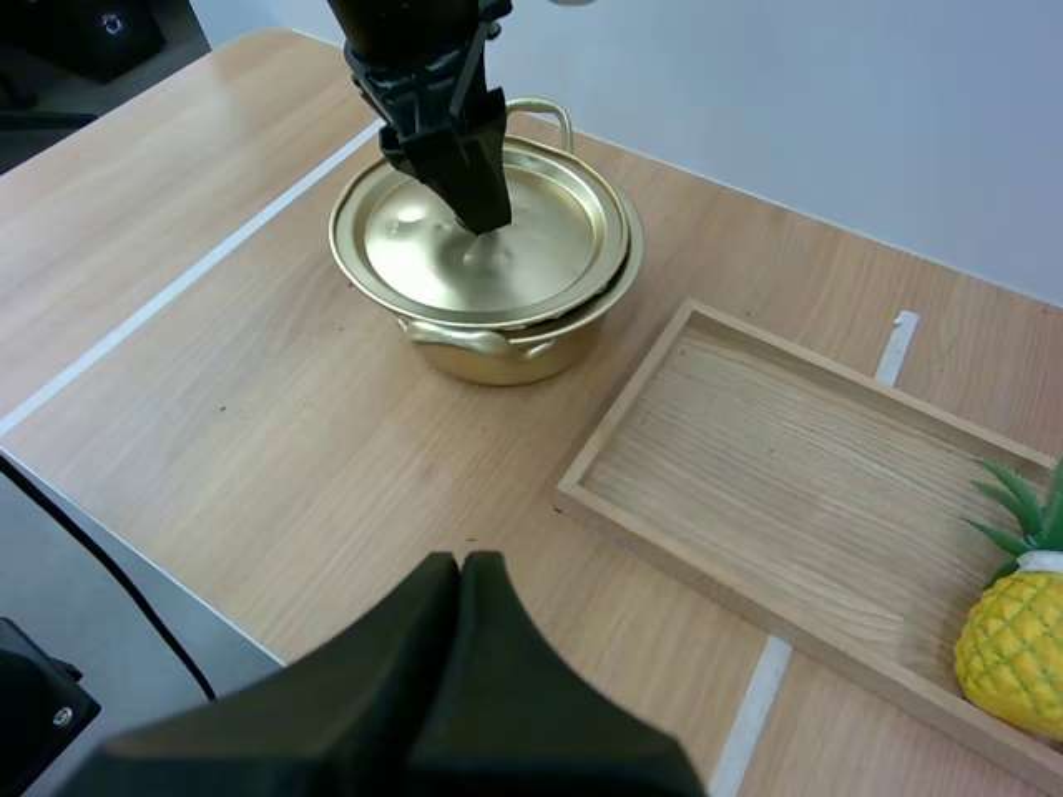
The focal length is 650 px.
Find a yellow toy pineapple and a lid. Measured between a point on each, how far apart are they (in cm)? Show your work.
Yellow toy pineapple: pixel (1009, 648), depth ~ 25.9 cm
Lid: pixel (401, 244), depth ~ 36.6 cm
Gap in the image plane ~ 32.9 cm
Depth gap = 36.6 - 25.9 = 10.7 cm
Distance = sqrt(gap in the image plane**2 + depth gap**2) = sqrt(32.9**2 + 10.7**2) = 34.6 cm
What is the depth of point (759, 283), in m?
0.45
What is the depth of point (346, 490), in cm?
36.3
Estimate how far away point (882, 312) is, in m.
0.43
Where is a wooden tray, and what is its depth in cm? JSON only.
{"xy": [791, 485], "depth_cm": 35.3}
